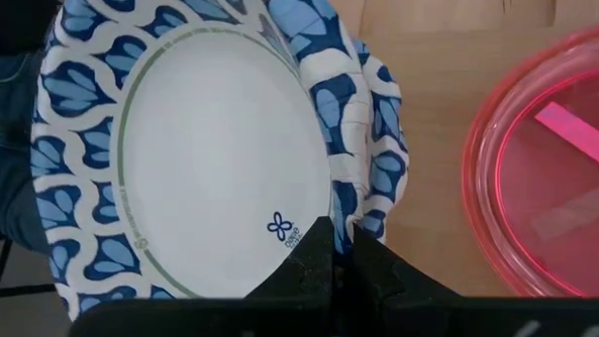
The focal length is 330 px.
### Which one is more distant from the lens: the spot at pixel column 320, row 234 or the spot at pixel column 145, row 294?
The spot at pixel column 145, row 294.

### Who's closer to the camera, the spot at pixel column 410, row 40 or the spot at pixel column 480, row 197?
The spot at pixel column 480, row 197.

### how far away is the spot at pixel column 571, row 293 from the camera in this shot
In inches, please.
Approx. 5.8 inches.

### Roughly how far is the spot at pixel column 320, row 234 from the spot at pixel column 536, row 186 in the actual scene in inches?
Approx. 5.6 inches.

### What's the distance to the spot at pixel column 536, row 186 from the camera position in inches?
Approx. 6.6 inches.

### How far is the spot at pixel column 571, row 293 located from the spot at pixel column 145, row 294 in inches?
Approx. 7.7 inches.

